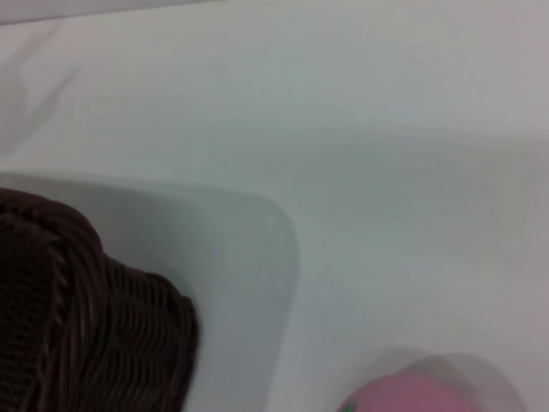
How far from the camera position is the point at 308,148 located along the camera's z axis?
1.207 ft

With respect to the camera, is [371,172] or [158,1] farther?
[158,1]

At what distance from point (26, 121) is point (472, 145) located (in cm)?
40.4

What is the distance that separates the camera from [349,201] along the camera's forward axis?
34.2 centimetres

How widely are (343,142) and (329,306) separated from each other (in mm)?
101

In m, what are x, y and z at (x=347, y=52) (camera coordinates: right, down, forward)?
(0.048, -0.100, 0.376)

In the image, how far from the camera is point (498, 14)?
332 millimetres

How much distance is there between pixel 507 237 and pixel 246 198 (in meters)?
0.165

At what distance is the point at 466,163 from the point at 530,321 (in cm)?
8.9

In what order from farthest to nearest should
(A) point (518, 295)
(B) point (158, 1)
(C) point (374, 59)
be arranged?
(B) point (158, 1)
(C) point (374, 59)
(A) point (518, 295)

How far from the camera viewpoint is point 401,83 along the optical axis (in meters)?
0.349

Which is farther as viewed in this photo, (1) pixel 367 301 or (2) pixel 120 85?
(2) pixel 120 85

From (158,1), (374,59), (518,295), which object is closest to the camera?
(518,295)

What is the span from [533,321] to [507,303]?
0.046 feet

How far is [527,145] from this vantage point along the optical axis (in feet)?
0.986

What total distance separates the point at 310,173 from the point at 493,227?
0.116 metres

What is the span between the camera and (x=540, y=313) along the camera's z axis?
27.3 centimetres

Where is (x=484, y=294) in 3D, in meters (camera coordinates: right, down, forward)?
(0.106, 0.045, 0.288)

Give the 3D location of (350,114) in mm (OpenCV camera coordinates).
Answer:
(48, -58, 360)

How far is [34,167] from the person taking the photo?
19.91 inches

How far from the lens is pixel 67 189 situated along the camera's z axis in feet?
1.554

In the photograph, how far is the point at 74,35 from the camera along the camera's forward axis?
0.541 metres
